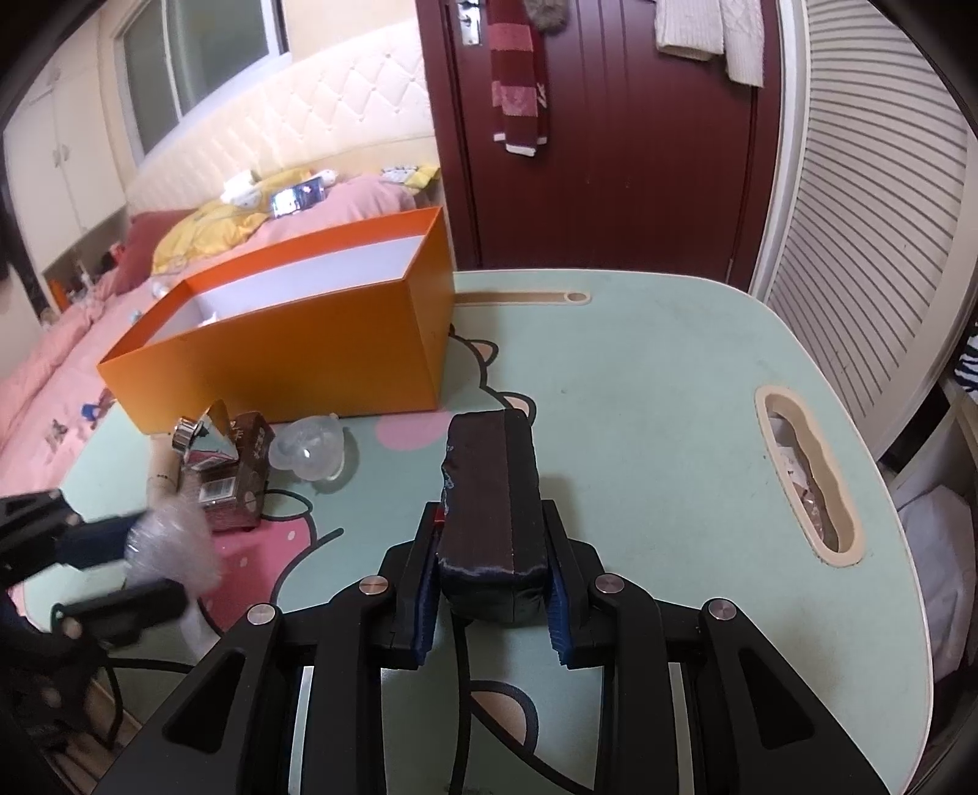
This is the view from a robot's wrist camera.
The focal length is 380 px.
[request] From this photo, how wide is the dark oblong block? Measure in centimetres. Number only.
[reply] 2.5
[request] Say the depth of the orange box. Measure in centimetres. Number only.
[reply] 14.0
[request] Give me the range from the camera to the dark oblong block. Measure in centimetres. Number only.
[reply] 8.6
